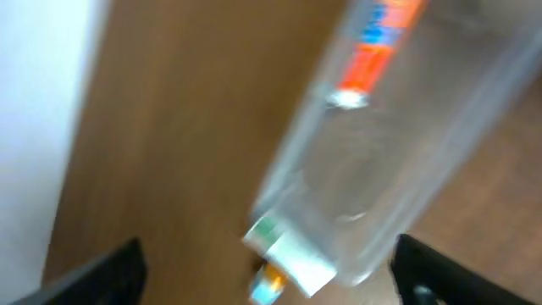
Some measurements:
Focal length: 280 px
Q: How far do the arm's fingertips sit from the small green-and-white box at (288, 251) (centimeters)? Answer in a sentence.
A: The distance from the fingertips to the small green-and-white box at (288, 251) is 28.5 cm.
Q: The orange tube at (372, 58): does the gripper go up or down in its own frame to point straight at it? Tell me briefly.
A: It's up in the gripper's frame.
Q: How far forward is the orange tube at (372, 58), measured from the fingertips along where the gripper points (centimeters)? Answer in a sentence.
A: Depth-wise, along the approach, the orange tube at (372, 58) lies in front of the fingers by 23.4 cm.
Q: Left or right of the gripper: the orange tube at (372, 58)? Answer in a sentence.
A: To line up with the orange tube at (372, 58), the gripper must shift right.
